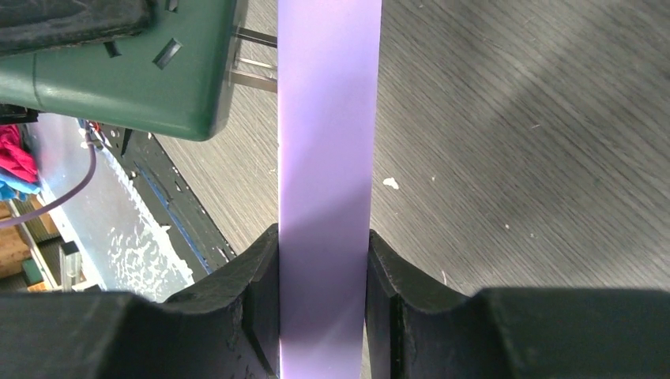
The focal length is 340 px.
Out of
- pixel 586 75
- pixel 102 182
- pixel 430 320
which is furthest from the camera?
pixel 102 182

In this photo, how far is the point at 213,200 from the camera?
0.341 metres

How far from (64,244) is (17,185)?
188 millimetres

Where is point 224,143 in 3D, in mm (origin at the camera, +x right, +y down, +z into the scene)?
(-94, -45, 302)

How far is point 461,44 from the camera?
0.163 meters

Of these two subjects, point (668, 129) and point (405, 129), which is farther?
point (405, 129)

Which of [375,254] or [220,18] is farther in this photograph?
[375,254]

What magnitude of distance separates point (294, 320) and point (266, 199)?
0.179 m

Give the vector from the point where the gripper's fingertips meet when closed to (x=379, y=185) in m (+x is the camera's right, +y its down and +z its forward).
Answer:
(0.034, -0.023, 0.066)

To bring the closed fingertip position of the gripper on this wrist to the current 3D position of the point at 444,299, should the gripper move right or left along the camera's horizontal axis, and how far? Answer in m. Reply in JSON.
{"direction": "right", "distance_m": 0.027}

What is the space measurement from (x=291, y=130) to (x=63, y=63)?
0.191ft

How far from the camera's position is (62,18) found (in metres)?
0.074

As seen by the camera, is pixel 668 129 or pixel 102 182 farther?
pixel 102 182

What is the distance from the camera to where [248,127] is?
277 mm

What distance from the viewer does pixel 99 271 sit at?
26.83 inches

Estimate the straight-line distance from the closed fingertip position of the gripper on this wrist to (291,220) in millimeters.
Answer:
42

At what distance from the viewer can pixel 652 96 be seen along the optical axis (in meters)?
0.127

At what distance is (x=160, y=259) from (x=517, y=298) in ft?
1.640

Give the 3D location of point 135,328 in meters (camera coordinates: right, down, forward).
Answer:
(-0.021, 0.015, 0.037)

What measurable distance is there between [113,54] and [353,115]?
0.064 metres

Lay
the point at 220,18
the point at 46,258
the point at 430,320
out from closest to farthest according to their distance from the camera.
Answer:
the point at 430,320 → the point at 220,18 → the point at 46,258

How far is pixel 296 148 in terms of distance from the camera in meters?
0.103

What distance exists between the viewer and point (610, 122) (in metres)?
0.137

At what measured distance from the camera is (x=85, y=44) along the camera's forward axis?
0.082 meters

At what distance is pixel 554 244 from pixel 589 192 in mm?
29

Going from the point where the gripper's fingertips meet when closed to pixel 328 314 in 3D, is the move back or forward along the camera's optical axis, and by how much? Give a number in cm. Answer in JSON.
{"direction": "back", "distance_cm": 3.0}

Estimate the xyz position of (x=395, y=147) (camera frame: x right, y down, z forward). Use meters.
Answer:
(0.038, -0.027, 0.201)
